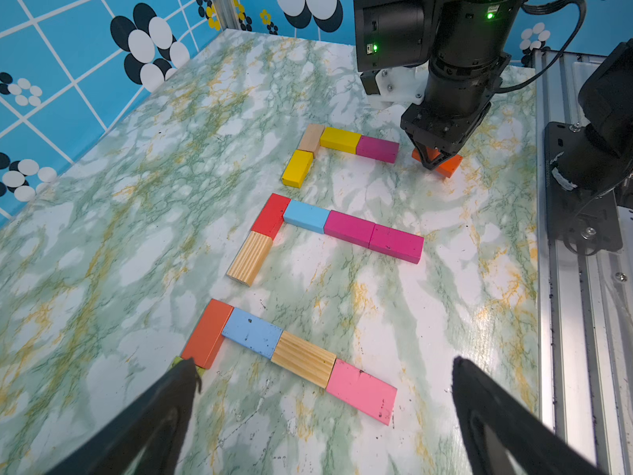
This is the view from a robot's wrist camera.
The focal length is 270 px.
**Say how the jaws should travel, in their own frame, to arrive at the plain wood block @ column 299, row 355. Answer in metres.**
You'd move 0.018 metres left, 0.141 metres down and 0.118 metres forward.

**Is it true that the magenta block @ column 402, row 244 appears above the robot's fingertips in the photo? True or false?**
True.

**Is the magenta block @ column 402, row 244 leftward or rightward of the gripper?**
right

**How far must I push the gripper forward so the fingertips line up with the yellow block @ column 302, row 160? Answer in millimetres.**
About 335 millimetres along the axis.

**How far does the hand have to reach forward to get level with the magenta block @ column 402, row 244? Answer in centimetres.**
Approximately 20.9 centimetres.

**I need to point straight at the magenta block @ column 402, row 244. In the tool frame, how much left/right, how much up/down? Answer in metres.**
Aligning the claw with the magenta block @ column 402, row 244 in gripper coordinates takes 0.100 metres right and 0.077 metres down.

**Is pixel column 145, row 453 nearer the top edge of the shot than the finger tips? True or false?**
False.

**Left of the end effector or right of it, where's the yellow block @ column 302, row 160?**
Left, no doubt.

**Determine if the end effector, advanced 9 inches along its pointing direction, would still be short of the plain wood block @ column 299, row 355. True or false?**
False

